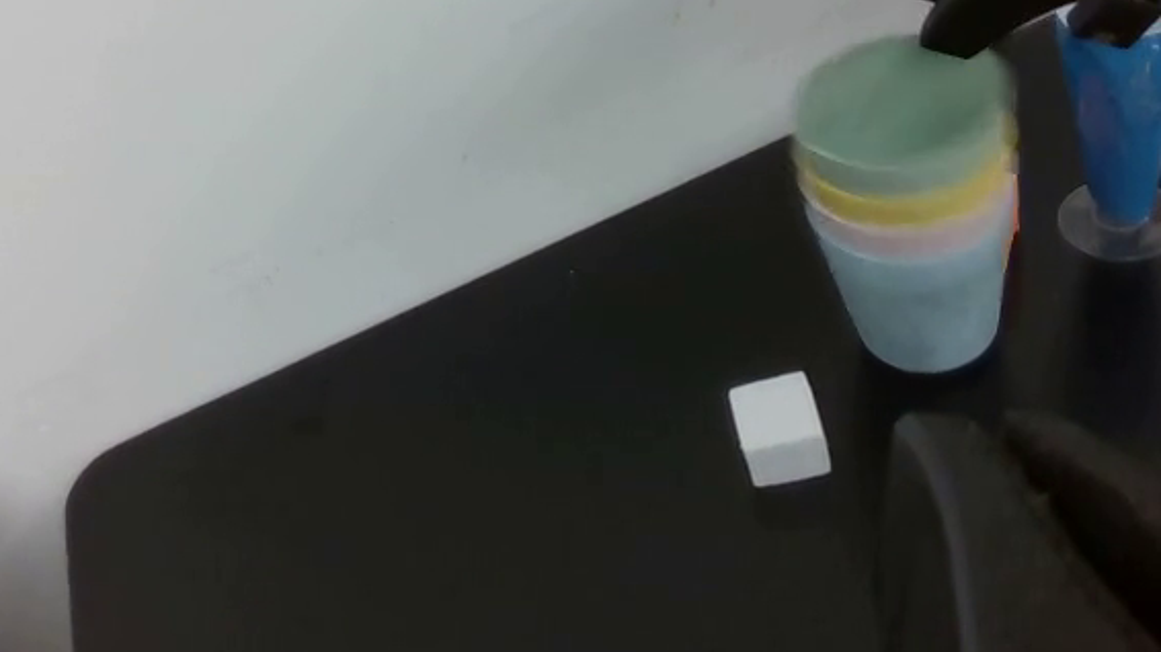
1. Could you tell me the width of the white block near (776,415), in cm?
3.3 cm
